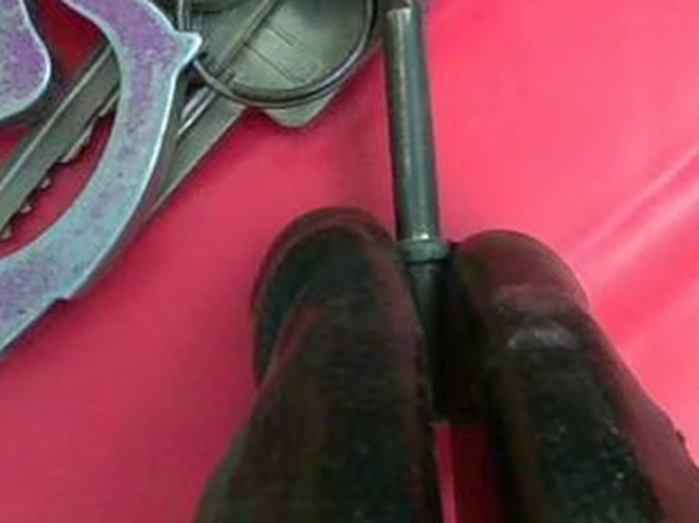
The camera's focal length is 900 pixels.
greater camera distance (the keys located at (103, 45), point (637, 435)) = keys located at (103, 45)
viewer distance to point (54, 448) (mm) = 107
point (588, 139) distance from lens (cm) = 11.6
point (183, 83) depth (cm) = 10.6
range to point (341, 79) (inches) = 4.1
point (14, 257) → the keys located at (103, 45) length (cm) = 2.8
